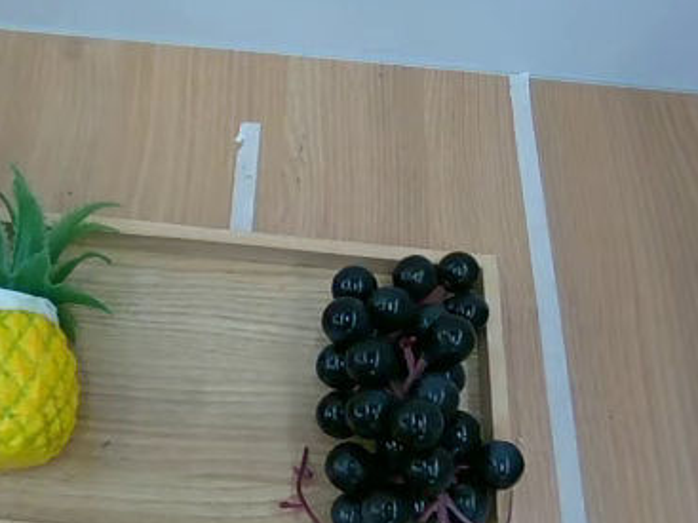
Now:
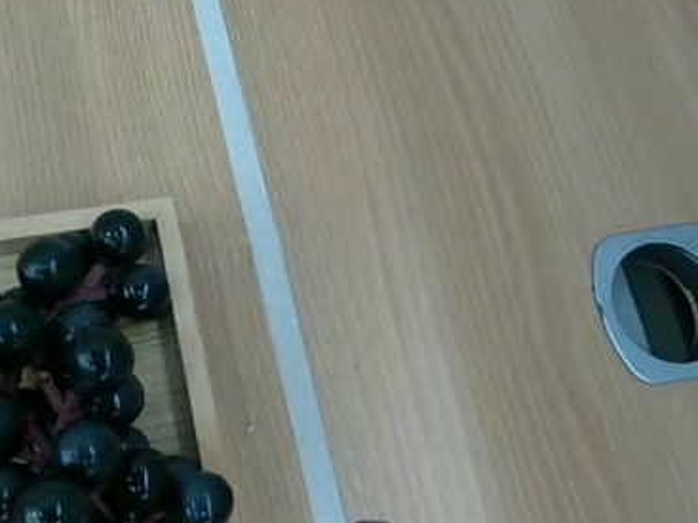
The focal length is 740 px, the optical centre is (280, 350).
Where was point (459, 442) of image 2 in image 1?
[690, 495]
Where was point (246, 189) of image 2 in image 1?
[539, 269]
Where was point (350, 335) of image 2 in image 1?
[608, 391]
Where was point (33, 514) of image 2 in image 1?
[405, 416]
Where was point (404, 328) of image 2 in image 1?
[652, 396]
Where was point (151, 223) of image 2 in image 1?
[480, 269]
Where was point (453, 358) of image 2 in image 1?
[691, 429]
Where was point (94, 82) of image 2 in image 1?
[437, 174]
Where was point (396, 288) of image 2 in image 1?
[649, 365]
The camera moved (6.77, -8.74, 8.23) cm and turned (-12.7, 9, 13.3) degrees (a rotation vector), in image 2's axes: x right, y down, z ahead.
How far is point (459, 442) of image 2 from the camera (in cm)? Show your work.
Same point in image 1: (690, 495)
Lens distortion: small
Corrected for the turn = (690, 495) rotated by (12.7, -9, -13.3) degrees = (550, 248)
Parallax in y = 248 - 442 = -194 px
Pixels from centre = 248 - 350 = -102 px
Depth = (focal length * move down - pixels from centre * move ahead) / parallax = (740 * (-8.74) - (-102) * 8.23) / (-194) = (-6467.6 - (-839.46)) / (-194) = -5628.14 / (-194) = 29.0 cm
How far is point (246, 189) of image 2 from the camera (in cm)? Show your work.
Same point in image 1: (539, 269)
Lens distortion: small
Corrected for the turn = (539, 269) rotated by (12.7, -9, -13.3) degrees = (381, 58)
Parallax in x = 381 - 246 = 135 px
Pixels from centre = 381 - 280 = 101 px
Depth = (focal length * move right - pixels from centre * move ahead) / parallax = (740 * 6.77 - 101 * 8.23) / 135 = (5009.8 - 831.23) / 135 = 4178.57 / 135 = 31.0 cm
